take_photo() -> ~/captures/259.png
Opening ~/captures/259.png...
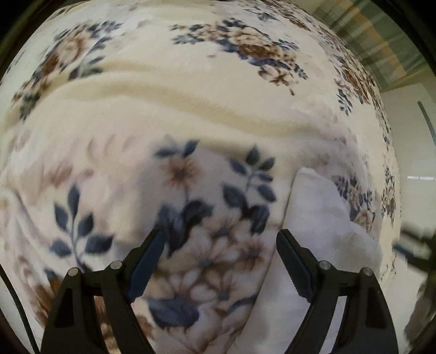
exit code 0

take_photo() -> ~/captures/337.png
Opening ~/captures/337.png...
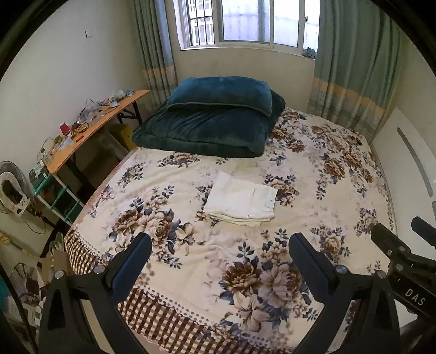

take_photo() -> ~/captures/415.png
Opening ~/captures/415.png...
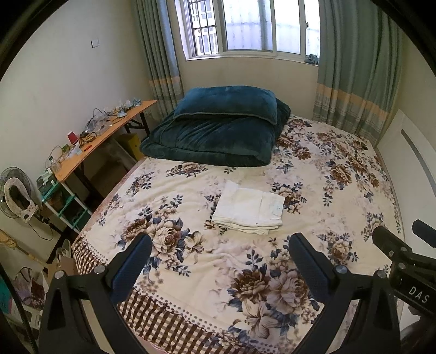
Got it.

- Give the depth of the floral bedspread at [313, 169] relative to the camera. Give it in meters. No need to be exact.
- 0.85 m
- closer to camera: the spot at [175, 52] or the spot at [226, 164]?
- The spot at [226, 164]
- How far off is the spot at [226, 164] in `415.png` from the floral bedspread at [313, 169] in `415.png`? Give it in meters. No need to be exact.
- 0.51 m
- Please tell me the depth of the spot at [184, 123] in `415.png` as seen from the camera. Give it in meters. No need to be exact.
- 1.02 m
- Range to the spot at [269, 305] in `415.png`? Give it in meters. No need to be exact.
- 0.46 m
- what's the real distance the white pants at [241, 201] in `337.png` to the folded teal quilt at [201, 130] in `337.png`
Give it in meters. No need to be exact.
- 0.46 m
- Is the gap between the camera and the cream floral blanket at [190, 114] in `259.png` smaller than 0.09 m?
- No
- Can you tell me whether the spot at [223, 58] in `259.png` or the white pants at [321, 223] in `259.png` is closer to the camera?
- The white pants at [321, 223] in `259.png`
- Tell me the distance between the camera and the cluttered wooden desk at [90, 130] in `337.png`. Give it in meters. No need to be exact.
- 0.96 m
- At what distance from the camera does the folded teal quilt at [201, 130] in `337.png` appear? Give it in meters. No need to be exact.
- 0.90 m
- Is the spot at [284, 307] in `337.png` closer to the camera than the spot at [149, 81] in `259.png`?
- No
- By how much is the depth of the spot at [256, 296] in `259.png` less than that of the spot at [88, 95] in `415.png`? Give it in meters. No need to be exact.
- 1.01 m
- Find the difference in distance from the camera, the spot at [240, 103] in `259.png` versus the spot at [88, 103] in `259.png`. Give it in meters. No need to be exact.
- 0.06 m
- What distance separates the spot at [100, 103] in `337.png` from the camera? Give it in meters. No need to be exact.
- 1.24 m
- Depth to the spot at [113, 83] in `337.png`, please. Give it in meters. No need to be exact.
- 1.35 m
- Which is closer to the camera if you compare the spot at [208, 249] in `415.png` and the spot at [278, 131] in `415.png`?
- The spot at [208, 249] in `415.png`
